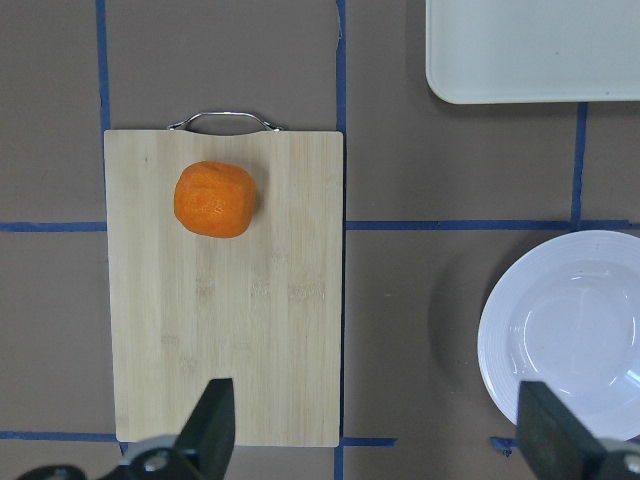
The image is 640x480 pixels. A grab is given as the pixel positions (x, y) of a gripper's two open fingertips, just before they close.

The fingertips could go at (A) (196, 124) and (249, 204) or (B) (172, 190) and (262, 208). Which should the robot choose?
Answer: B

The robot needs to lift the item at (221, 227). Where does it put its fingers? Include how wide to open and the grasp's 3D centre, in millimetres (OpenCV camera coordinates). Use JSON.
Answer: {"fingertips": [[170, 191], [263, 208]], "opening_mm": 90, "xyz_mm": [-100, -40, 441]}

